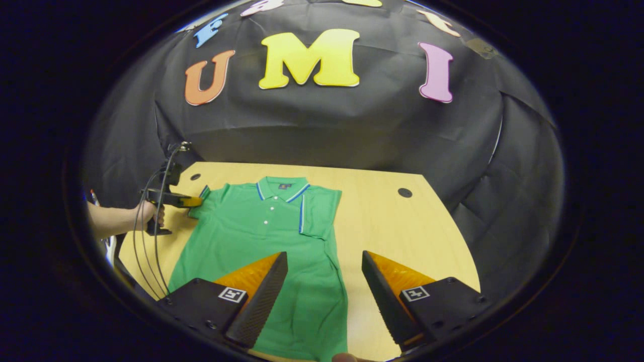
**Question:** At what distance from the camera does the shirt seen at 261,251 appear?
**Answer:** about 0.300 meters

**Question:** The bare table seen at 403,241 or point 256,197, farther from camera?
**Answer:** point 256,197

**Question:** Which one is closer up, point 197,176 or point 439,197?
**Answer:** point 197,176

